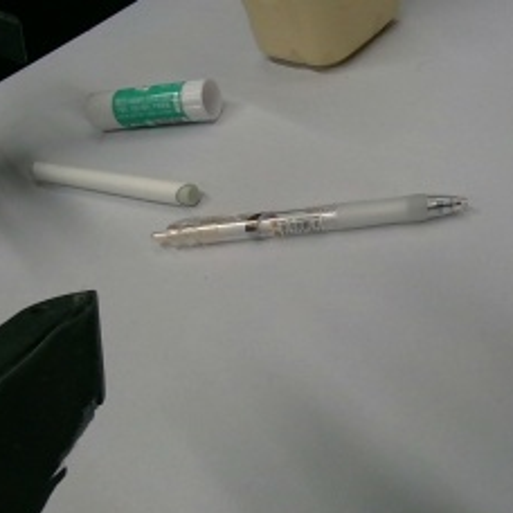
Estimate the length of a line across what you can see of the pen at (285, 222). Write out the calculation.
Actual size ~ 14.7 cm
Endpoints: (153, 236), (467, 203)
Size in the image = sqrt((467 - 153)**2 + (236 - 203)**2) = 316 px
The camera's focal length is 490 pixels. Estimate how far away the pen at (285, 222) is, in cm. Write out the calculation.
Distance from the camera = focal length * actual size / size in the image = 490 * 14.7 / 316 = 22.8 cm
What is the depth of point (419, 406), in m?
0.157
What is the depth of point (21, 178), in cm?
34.7
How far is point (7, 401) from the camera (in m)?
0.061
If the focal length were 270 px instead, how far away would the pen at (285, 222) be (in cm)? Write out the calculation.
Distance from the camera = focal length * actual size / size in the image = 270 * 14.7 / 316 = 12.6 cm
